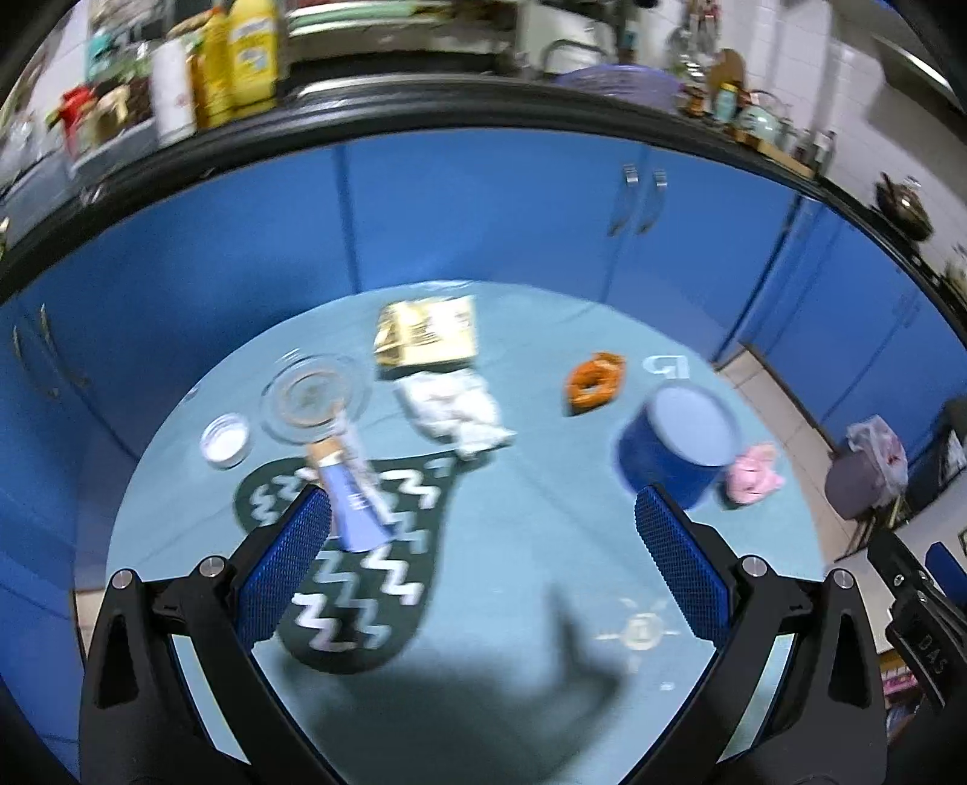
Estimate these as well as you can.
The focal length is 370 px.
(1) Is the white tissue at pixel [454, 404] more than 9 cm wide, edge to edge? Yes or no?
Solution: no
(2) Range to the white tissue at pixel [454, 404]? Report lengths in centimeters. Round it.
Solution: 23 cm from the camera.
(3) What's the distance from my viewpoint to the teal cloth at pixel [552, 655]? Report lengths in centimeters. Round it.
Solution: Close to 16 cm.
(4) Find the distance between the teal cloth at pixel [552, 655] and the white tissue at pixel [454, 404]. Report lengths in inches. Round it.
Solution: Estimated: 6 in.
